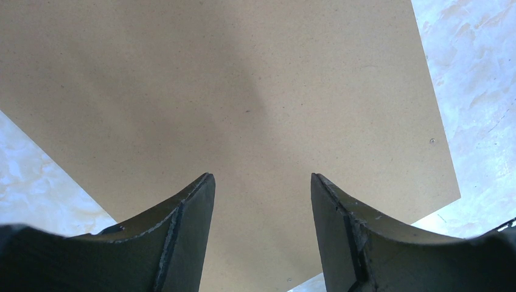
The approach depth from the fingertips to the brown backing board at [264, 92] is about 8.9 cm.
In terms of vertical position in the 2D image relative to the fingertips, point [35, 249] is further down.
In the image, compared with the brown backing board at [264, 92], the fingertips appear lower.
